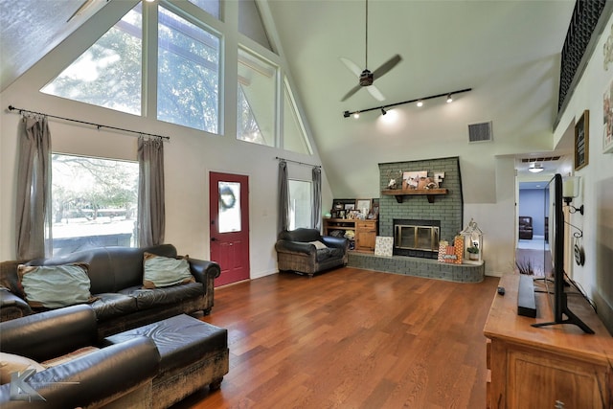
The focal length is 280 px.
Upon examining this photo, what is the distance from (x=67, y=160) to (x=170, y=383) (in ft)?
9.58

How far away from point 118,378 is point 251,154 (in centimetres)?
440

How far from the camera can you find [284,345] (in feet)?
9.18

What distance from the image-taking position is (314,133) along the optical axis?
22.5ft

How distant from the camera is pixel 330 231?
7555mm

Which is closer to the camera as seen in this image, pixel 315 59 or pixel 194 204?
pixel 194 204

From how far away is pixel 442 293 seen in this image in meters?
4.53

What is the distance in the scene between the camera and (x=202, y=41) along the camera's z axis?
4695 millimetres

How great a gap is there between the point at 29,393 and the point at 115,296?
2145 millimetres

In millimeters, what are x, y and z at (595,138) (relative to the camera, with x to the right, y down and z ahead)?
(2075, -475, 2014)

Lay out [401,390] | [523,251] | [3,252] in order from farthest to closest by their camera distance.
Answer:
[523,251], [3,252], [401,390]

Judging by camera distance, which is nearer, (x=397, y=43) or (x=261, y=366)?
(x=261, y=366)

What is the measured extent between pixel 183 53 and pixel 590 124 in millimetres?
5038

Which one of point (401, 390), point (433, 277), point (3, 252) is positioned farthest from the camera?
point (433, 277)

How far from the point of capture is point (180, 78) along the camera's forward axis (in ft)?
14.4

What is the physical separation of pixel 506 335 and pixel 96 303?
3.36 m

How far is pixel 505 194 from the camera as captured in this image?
555 cm

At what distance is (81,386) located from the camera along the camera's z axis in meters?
1.20

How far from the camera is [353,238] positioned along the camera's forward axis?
23.5 feet

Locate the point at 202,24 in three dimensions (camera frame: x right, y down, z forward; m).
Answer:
(-1.71, -2.96, 4.61)

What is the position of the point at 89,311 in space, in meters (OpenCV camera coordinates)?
(-1.58, 0.78, 2.04)

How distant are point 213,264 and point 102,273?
3.95 ft

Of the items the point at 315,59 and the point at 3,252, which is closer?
the point at 3,252
